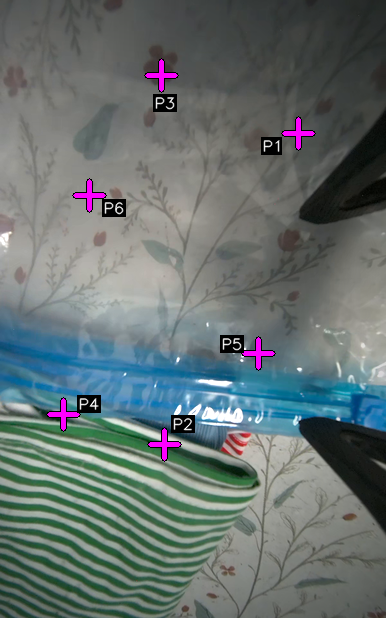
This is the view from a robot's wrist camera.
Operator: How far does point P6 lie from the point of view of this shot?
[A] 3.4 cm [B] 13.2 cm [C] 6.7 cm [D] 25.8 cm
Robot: B
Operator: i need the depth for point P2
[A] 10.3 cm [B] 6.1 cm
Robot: A
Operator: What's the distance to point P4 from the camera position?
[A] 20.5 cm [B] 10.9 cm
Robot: B
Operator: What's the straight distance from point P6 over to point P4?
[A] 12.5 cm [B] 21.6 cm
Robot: A
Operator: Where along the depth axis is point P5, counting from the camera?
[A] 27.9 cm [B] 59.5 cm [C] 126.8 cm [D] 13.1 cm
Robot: D
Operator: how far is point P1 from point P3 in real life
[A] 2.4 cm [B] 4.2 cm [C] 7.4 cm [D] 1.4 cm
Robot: C
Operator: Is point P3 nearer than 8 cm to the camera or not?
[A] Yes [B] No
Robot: B
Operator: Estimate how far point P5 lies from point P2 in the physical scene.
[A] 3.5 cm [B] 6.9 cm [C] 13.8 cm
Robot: B
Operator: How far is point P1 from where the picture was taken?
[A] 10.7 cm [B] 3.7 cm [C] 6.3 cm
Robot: A
